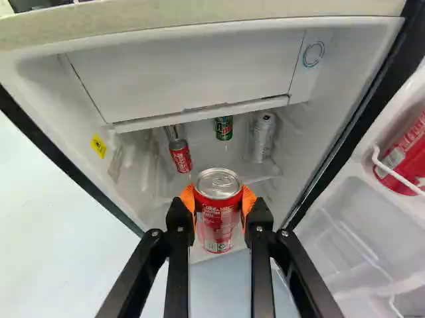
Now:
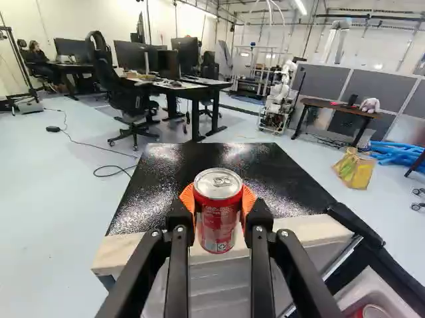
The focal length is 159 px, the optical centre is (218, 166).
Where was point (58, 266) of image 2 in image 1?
[61, 211]
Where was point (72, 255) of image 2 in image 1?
[73, 200]
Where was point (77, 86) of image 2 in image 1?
hidden
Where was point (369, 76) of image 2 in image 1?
out of view
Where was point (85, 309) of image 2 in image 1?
[94, 242]
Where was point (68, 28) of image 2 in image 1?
out of view
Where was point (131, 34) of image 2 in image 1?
out of view
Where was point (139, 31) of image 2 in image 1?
out of view
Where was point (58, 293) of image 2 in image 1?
[64, 233]
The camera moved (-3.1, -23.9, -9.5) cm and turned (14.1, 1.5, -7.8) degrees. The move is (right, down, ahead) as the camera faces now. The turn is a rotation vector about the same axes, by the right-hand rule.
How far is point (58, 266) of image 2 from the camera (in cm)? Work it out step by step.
Match in image 1: (61, 211)
Lens distortion: too large to triangulate
Estimated depth ≈ 86.7 cm
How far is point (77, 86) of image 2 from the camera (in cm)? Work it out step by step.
Match in image 1: hidden, so can't triangulate
Estimated depth ≈ 414.2 cm
